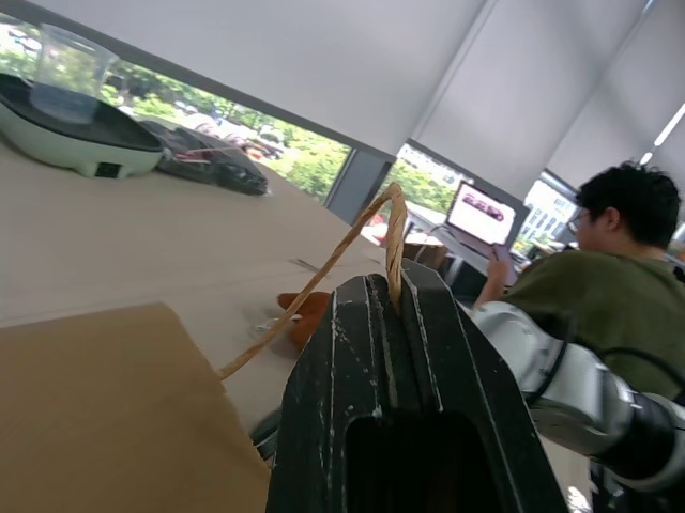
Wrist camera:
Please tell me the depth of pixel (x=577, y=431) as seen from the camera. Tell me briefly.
259 millimetres from the camera.
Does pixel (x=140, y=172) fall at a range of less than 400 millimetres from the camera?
No.
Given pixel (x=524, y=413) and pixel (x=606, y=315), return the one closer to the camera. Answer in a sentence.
Pixel (x=524, y=413) is nearer the lens.
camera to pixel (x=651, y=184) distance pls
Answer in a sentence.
Pixel (x=651, y=184) sits about 905 millimetres away.
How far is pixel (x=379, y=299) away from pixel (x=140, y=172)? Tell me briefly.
approx 525 millimetres
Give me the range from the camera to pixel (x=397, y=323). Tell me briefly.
71 millimetres or so.
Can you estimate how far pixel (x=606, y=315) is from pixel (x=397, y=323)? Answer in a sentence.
I'd say 941 millimetres.
